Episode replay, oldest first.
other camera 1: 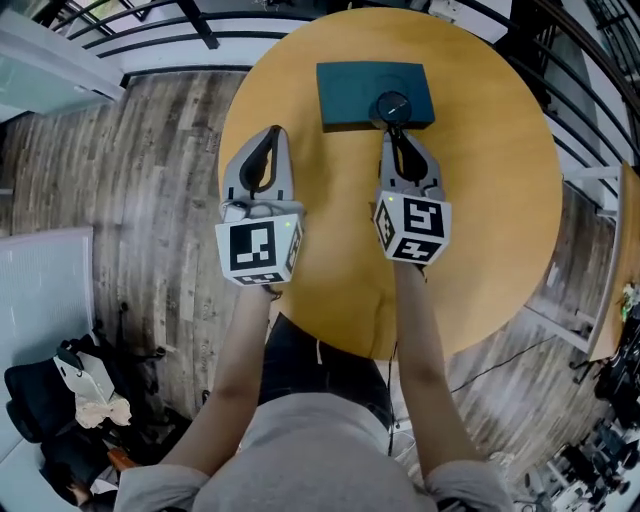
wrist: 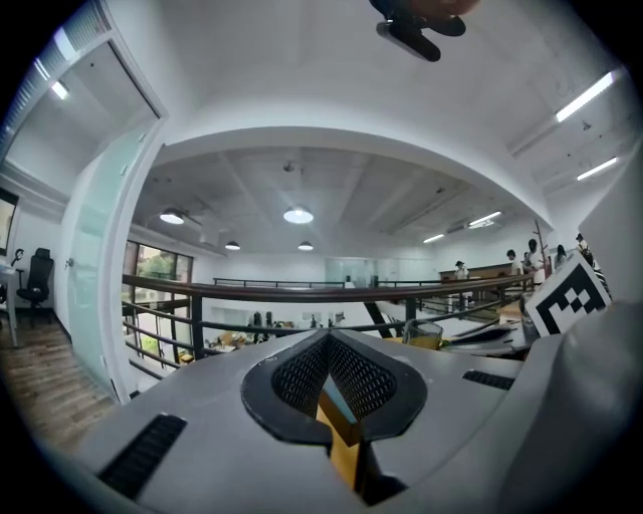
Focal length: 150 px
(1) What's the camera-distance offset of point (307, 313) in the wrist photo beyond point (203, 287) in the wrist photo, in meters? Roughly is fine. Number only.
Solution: 5.8
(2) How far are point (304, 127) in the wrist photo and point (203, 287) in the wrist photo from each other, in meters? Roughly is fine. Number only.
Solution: 1.3
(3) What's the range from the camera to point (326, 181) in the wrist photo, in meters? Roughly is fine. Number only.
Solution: 3.5
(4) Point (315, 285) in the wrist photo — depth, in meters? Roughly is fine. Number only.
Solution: 6.1
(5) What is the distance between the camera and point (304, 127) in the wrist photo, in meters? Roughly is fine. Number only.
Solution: 0.9
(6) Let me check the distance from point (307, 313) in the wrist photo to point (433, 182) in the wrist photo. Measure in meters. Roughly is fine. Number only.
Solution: 6.6
